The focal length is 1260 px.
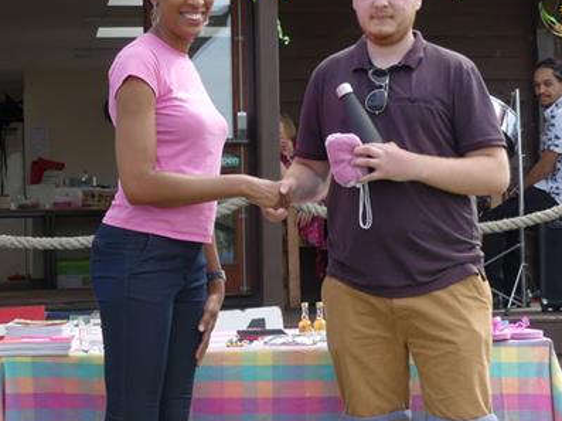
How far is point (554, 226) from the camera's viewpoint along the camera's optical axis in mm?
6845

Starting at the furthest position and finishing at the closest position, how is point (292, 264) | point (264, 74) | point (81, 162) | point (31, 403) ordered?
point (81, 162) → point (292, 264) → point (264, 74) → point (31, 403)

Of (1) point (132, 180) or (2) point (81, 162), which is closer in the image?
(1) point (132, 180)

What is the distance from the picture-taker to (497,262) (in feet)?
24.5

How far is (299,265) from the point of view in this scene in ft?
26.5

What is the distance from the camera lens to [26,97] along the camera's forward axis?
55.2 feet

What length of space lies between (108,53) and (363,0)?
41.4 ft

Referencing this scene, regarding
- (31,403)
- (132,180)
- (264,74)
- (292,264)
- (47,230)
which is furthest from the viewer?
(47,230)

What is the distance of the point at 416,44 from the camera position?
3.29 metres

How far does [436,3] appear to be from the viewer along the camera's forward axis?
8.65 m

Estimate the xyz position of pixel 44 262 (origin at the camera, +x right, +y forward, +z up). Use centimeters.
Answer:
(-190, 1003, -42)

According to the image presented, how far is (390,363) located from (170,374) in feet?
1.89

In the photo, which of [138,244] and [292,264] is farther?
[292,264]

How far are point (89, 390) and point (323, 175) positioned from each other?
3.02 feet

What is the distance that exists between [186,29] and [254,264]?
4960 mm

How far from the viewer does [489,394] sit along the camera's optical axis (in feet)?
10.7

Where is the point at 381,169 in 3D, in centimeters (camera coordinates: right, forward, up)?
(24, 308, 10)

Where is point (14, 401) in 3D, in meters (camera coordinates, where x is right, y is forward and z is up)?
(-0.77, 3.58, -0.55)

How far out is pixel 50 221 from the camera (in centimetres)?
1036

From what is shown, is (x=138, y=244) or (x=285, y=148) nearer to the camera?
(x=138, y=244)

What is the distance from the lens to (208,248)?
3289mm

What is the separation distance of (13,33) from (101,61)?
2.64 m

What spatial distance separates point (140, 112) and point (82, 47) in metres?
12.5
